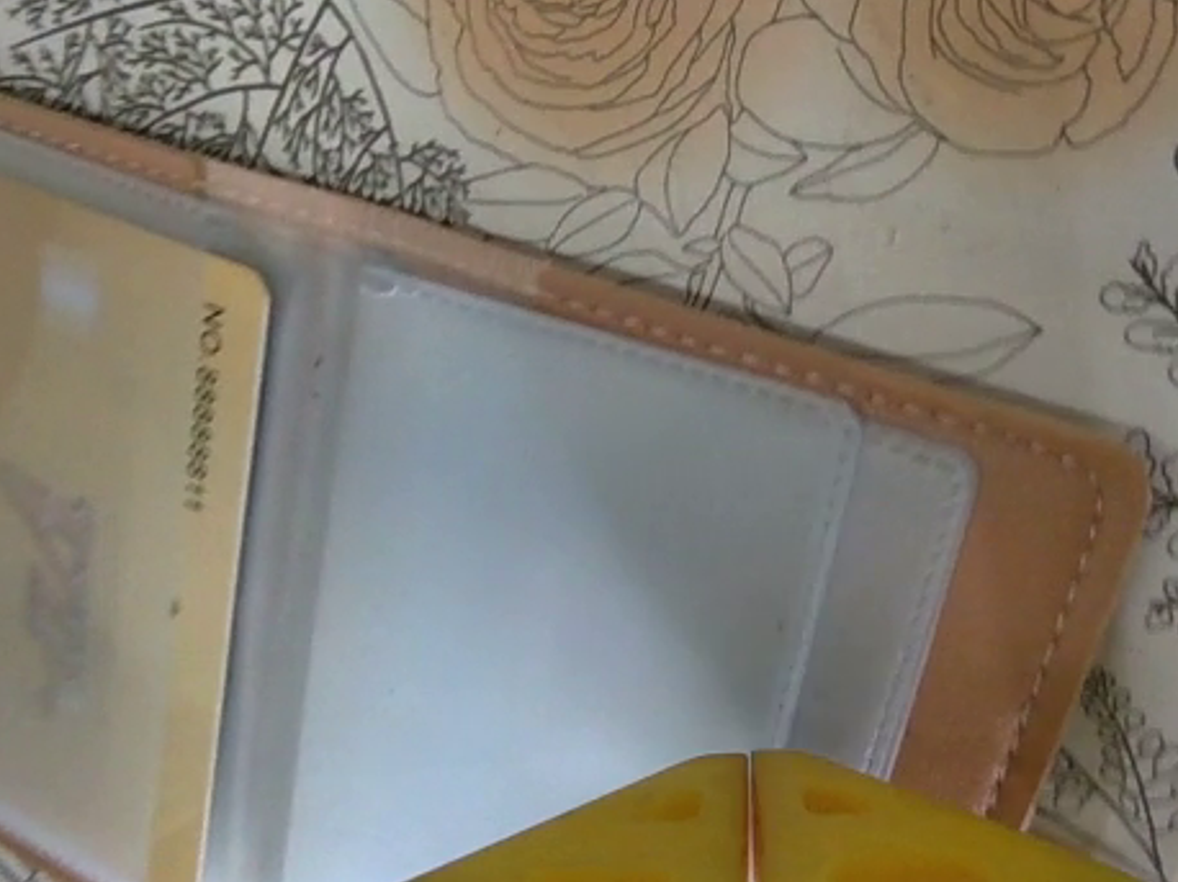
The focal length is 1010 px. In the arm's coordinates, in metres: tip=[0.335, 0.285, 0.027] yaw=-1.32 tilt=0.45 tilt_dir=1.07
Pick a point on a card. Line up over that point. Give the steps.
Card: at (63, 549)
Spot straight below the gripper: (780, 756)
Gap right in the picture ≈ -0.091 m
Gap up in the picture ≈ 0.017 m
Picture right, in the arm's axes = (cos(yaw), sin(yaw)) = (cos(-1.32), sin(-1.32)) = (0.248, -0.969)
Picture up, in the arm's axes = (-sin(yaw), cos(yaw)) = (0.969, 0.248)
Move = gap right * picture right + gap up * picture up = -0.091 * (0.248, -0.969) + 0.017 * (0.969, 0.248) = (-0.006, 0.092) m
Target = tip + move = (0.335, 0.285) + (-0.006, 0.092) = (0.329, 0.377) m
Length of the move = sqrt((-0.006)^2 + 0.092^2) = 0.092 m
Lined up already (within 0.02 m)? 0.092 >= 0.02, so no
